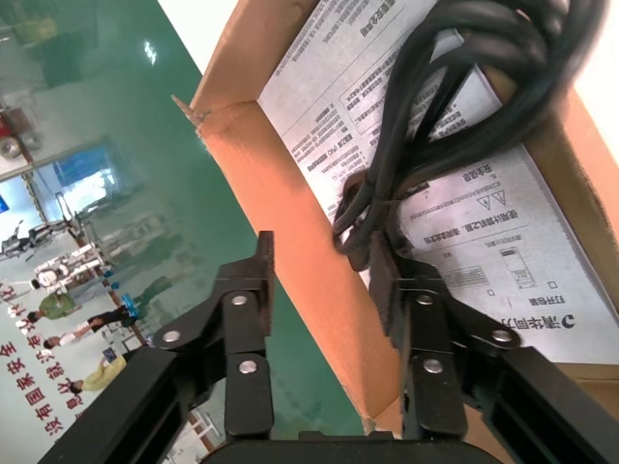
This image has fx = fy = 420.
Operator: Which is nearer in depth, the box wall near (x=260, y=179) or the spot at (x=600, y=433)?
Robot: The spot at (x=600, y=433)
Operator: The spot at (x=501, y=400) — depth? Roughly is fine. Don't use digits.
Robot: Ten centimetres
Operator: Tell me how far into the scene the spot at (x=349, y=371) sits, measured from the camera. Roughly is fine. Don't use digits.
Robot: Twenty-nine centimetres
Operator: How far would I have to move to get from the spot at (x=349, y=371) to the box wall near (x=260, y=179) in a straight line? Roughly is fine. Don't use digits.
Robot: Fourteen centimetres
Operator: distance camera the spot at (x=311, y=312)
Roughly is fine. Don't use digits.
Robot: Twenty-eight centimetres
